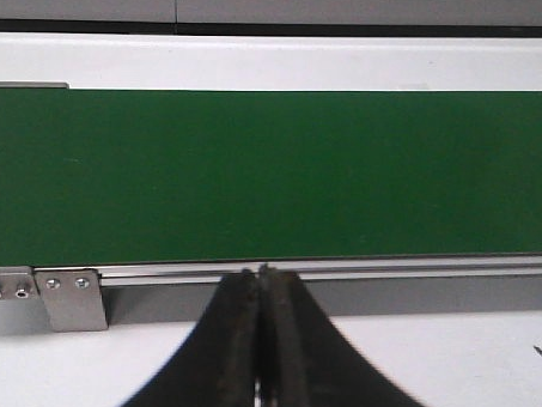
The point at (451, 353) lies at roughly 15.4 inches from the camera.
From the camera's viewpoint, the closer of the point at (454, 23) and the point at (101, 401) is the point at (101, 401).
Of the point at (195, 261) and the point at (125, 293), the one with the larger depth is the point at (125, 293).
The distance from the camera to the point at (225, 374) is 3.1 inches.
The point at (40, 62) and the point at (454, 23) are 16.2 inches apart.
